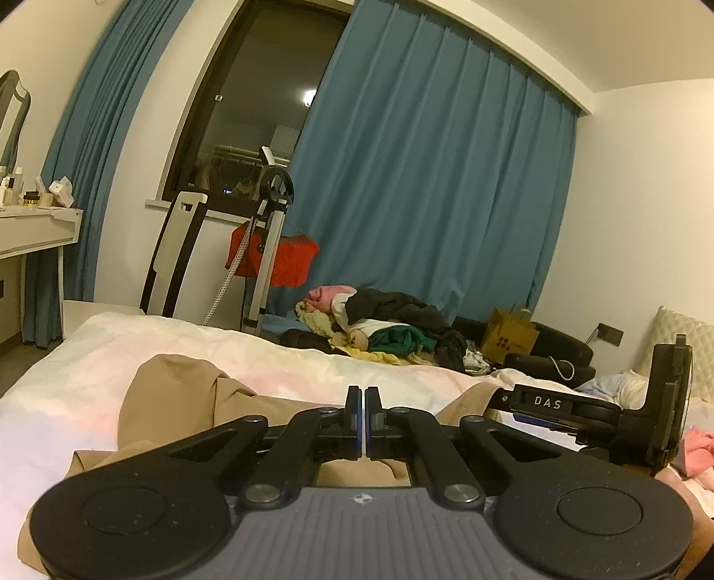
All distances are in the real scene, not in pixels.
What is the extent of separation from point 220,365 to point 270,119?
170.1cm

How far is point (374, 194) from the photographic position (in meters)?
1.836

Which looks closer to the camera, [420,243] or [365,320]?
[365,320]

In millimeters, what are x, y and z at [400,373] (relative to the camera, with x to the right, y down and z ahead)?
(98, 187, 751)

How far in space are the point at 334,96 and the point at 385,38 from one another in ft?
1.783

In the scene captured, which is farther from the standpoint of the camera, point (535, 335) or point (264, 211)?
point (535, 335)

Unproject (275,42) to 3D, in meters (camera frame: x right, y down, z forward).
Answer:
(-0.512, -1.558, 1.676)

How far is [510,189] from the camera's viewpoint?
1.959m

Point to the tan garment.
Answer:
(178,392)

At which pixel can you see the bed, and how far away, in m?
(87, 360), 0.378 m

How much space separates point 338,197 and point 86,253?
58.51 inches

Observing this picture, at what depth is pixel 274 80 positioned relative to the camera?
1.731 metres

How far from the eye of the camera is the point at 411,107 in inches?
69.66

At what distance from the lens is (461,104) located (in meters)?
1.803

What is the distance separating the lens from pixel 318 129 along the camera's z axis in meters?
1.715

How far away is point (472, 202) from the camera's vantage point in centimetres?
191.8

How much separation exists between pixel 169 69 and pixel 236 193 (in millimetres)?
984

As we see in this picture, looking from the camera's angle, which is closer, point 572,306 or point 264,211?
point 264,211

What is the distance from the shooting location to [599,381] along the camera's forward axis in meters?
1.122
